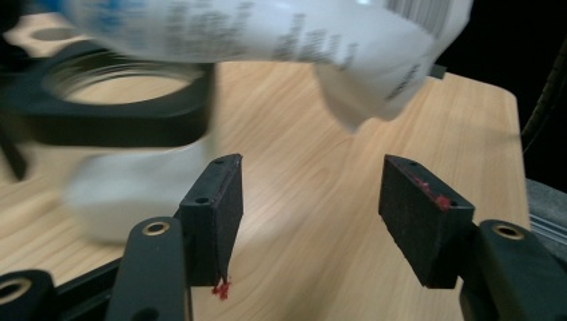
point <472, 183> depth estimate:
22 centimetres
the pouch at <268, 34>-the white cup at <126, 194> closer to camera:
the pouch
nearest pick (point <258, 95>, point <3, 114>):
point <3, 114>
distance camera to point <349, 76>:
12 centimetres
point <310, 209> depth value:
18 centimetres
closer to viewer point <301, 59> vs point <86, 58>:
point <301, 59>
